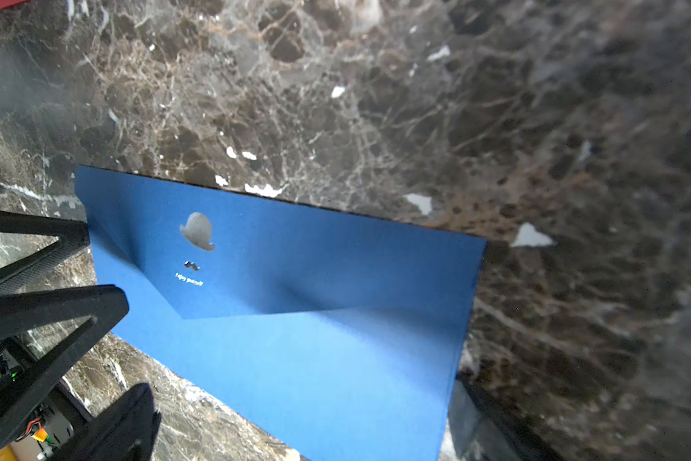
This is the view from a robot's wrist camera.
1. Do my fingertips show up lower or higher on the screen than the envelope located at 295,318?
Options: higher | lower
lower
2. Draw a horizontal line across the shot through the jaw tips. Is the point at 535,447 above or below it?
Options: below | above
below
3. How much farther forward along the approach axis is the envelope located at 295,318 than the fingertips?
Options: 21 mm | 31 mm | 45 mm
31 mm
